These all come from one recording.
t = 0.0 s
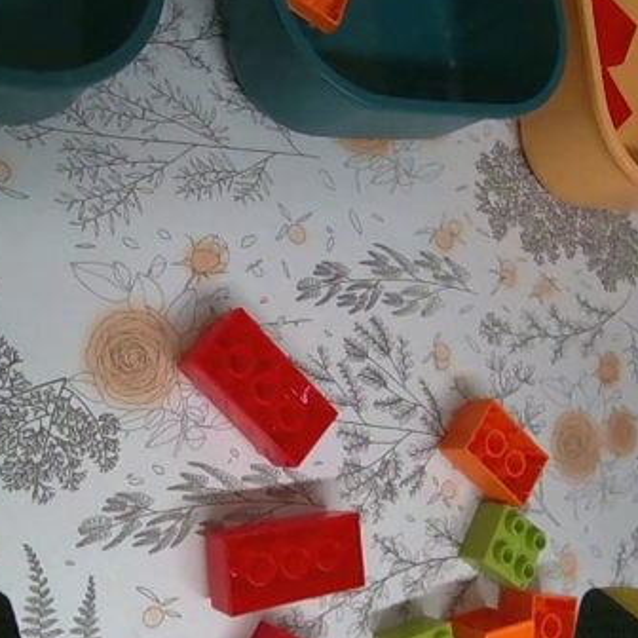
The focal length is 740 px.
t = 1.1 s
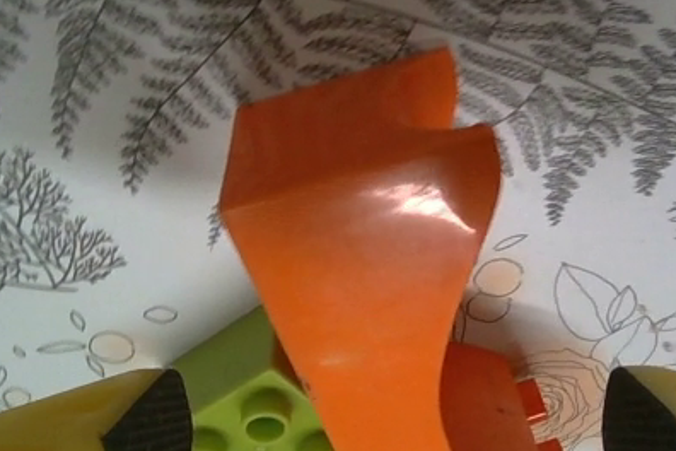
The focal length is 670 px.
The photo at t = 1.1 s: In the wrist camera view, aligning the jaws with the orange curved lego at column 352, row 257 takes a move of 0.6cm to the left and 1.9cm up.
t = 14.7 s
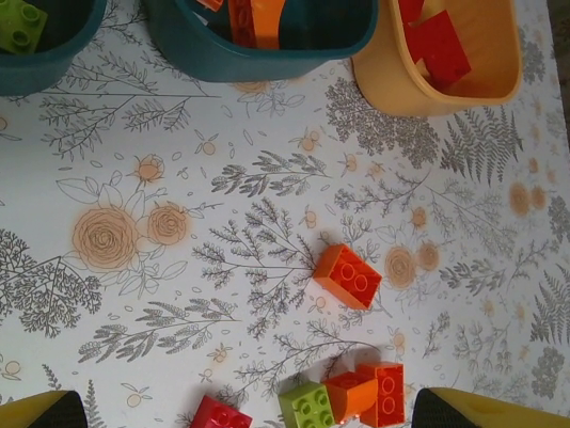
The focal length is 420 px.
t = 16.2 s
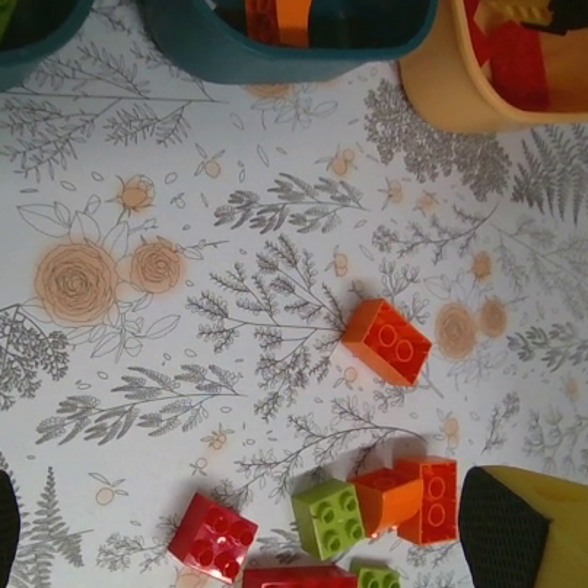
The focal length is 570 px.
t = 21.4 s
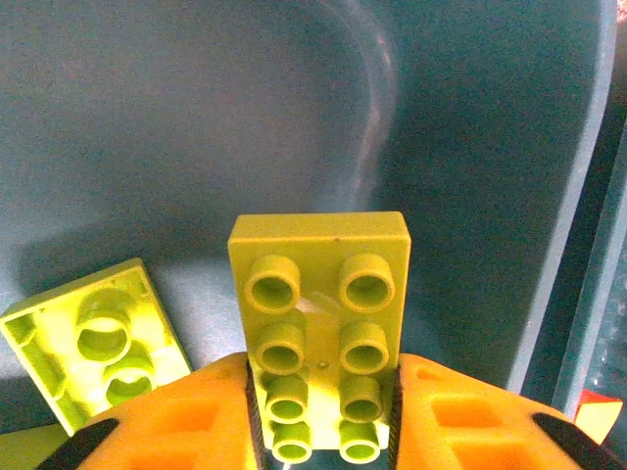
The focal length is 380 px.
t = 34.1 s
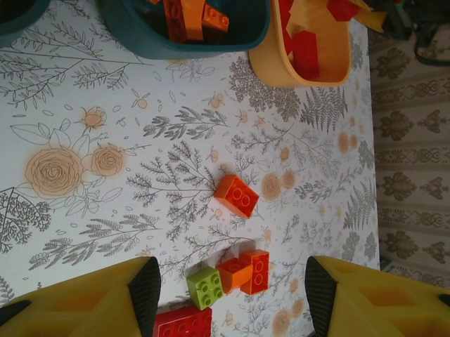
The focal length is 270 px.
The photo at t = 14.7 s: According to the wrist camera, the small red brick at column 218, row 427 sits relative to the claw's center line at 14.3cm down.
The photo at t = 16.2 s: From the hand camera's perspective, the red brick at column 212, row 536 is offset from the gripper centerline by 15.9cm down.
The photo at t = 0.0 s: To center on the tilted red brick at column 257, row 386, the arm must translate left.
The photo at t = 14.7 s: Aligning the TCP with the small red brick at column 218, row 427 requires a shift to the left.
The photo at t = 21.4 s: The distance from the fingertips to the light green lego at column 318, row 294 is 3.1cm.
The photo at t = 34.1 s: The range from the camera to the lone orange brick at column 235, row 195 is 31.4cm.
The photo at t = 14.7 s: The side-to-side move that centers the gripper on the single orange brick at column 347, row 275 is 8.1cm to the right.
